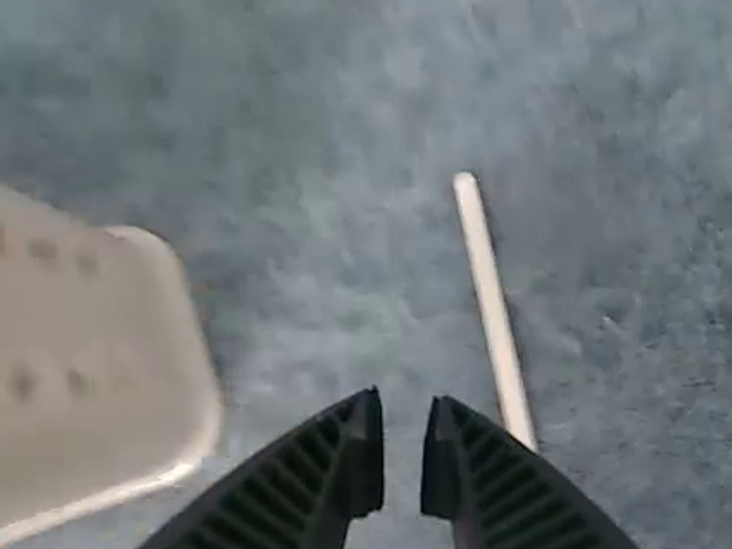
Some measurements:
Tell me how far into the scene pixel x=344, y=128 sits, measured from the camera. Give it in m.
0.22 m.

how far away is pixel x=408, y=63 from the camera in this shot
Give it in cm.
22 cm.

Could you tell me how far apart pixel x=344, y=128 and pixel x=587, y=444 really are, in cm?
11 cm.

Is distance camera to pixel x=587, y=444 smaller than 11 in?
Yes.

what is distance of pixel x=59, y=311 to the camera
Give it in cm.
16 cm.

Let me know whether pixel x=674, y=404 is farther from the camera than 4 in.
Yes.

